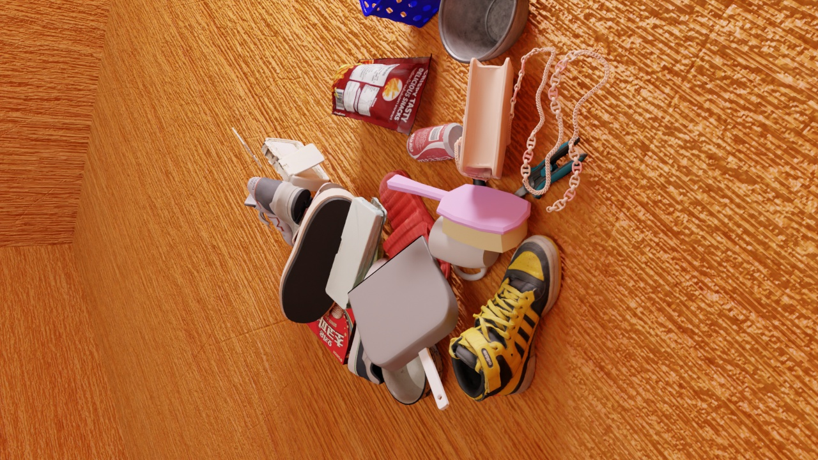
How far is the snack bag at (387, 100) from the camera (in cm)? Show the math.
Opposite edges: (332, 93), (422, 93)
Physical size ≈ 15.5 cm
Apparent size = 422 - 332 = 90 px
Focal length ≈ 590 px
Depth = focal length * physical size / apparent size = 590 * 15.5 / 90 = 101.6 cm
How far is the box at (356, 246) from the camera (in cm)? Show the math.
Opposite edges: (374, 198), (341, 308)
Physical size ≈ 20.1 cm
Apparent size = sqrt((374 - 341)^2 + (308 - 198)^2) = 115 px
Depth = focal length * physical size / apparent size = 590 * 20.1 / 115 = 103.1 cm
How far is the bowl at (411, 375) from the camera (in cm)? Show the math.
Opposite edges: (386, 387), (442, 361)
Physical size ≈ 10.3 cm
Apparent size = sqrt((442 - 386)^2 + (387 - 361)^2) = 62 px
Depth = focal length * physical size / apparent size = 590 * 10.3 / 62 = 98.0 cm
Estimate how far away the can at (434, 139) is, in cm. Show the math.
Opposite edges: (407, 141), (461, 135)
Physical size ≈ 8.7 cm
Apparent size = sqrt((461 - 407)^2 + (141 - 135)^2) = 54 px
Depth = focal length * physical size / apparent size = 590 * 8.7 / 54 = 95.1 cm
